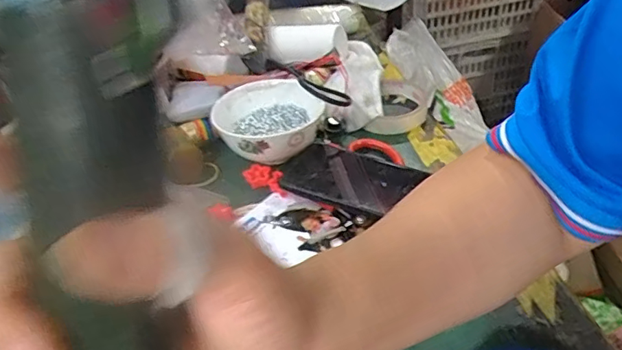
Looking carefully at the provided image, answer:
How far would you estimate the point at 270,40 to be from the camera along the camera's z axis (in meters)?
0.635

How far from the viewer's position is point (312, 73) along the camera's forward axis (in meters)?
0.622

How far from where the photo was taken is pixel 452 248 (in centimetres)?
25.1

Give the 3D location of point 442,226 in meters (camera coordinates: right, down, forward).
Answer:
(0.066, 0.026, 0.259)

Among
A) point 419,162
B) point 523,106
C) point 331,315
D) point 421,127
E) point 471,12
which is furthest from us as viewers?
point 471,12

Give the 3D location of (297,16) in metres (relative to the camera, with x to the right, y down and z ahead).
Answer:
(-0.019, -0.224, 0.728)

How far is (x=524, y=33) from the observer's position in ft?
4.852

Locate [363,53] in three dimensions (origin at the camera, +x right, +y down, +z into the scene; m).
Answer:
(0.067, -0.155, 0.654)

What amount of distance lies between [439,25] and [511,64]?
27.4 centimetres

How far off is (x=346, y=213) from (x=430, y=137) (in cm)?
15.7

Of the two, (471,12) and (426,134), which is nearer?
(426,134)

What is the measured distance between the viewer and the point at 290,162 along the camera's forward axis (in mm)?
523

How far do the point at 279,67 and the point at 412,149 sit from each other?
20.6 centimetres

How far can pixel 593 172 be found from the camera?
0.255m

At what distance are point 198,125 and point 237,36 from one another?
0.134 m

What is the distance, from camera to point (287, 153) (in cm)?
50.0

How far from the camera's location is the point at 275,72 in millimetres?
634

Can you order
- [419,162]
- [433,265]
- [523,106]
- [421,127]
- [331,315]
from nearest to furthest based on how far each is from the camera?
[331,315] → [433,265] → [523,106] → [419,162] → [421,127]

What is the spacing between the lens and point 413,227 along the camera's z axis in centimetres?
25.5

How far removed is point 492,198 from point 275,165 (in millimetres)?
284

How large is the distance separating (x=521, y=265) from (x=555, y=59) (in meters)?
0.113

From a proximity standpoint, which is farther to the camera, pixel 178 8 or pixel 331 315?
pixel 178 8

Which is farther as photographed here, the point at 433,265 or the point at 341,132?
the point at 341,132
